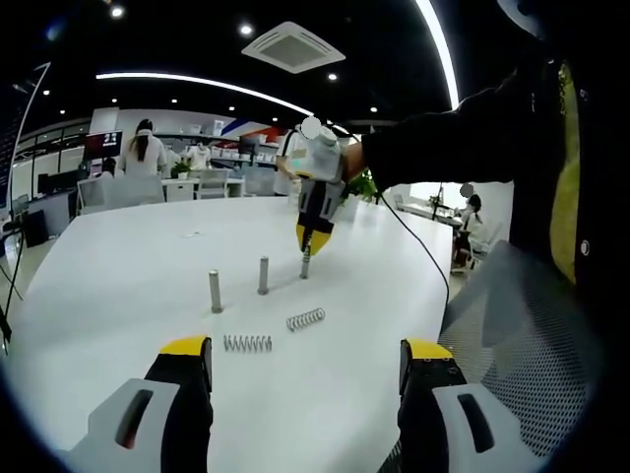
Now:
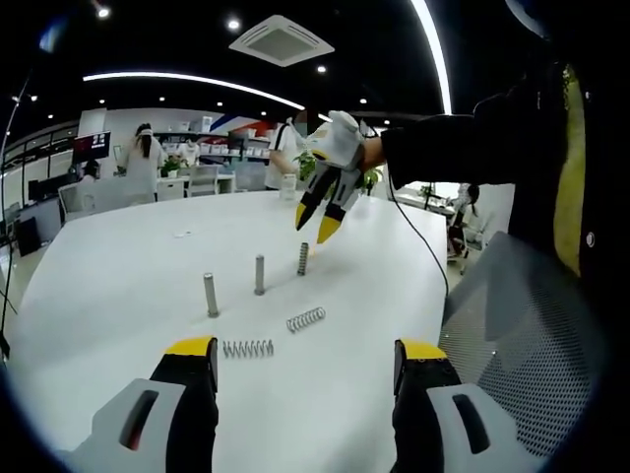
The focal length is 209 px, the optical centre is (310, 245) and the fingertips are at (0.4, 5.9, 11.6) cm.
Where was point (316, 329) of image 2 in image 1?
[316, 329]
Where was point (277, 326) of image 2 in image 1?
[277, 324]
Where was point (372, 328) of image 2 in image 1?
[371, 331]
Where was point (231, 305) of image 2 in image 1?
[235, 303]
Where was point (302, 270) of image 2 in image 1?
[305, 273]
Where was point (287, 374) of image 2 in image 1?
[285, 370]
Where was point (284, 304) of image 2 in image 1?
[286, 304]
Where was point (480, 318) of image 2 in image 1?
[479, 325]
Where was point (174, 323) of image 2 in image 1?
[179, 318]
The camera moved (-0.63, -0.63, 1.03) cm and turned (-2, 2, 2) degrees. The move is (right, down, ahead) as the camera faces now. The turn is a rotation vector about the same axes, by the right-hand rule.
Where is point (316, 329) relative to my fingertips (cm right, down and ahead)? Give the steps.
Match in image 1: (316, 329)
Lens distortion: small
With the camera's turn undone = (316, 329) rotated by (2, -2, -2) degrees = (311, 320)
Parallax in y = 320 - 329 = -9 px, too small to triangulate
Depth by eye: about 24.0 cm
Right of the camera: about 0.7 cm
Down from the camera: about 10.2 cm
From the fingertips = (right, down, depth) - fingertips = (0.7, 10.2, 24.0) - (0.4, 5.9, 11.6) = (0.3, 4.3, 12.4) cm
Between the fingers? no
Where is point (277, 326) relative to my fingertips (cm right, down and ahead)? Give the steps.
Match in image 1: (277, 324)
Lens distortion: small
With the camera's turn undone = (277, 324) rotated by (2, -2, -2) degrees = (273, 317)
Parallax in y = 317 - 326 = -9 px, too small to triangulate
Depth by eye: about 23.6 cm
Right of the camera: about -4.0 cm
Down from the camera: about 9.8 cm
From the fingertips = (right, down, depth) - fingertips = (-4.0, 9.8, 23.6) - (0.4, 5.9, 11.6) = (-4.4, 3.9, 12.0) cm
Between the fingers? no
